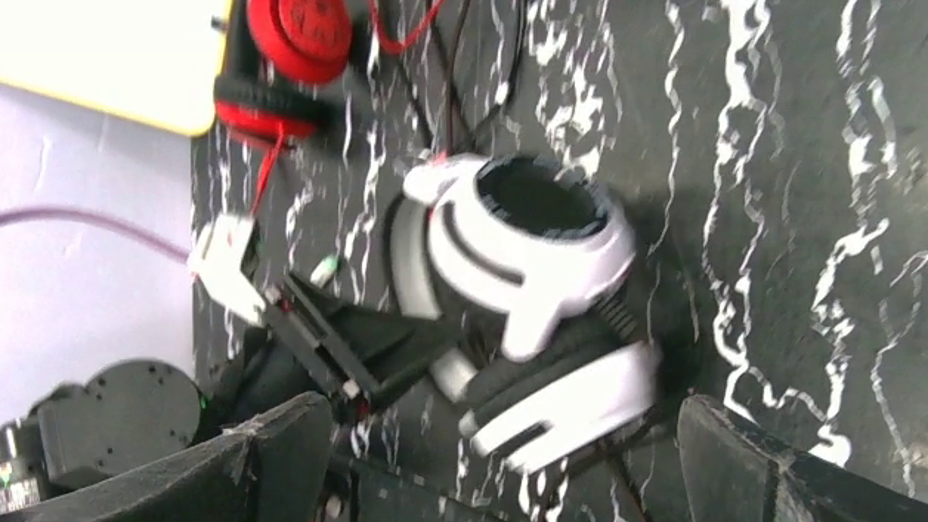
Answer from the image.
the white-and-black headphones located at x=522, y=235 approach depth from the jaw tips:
0.117 m
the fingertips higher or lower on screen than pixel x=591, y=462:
higher
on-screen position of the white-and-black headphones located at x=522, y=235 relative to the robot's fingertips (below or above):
above
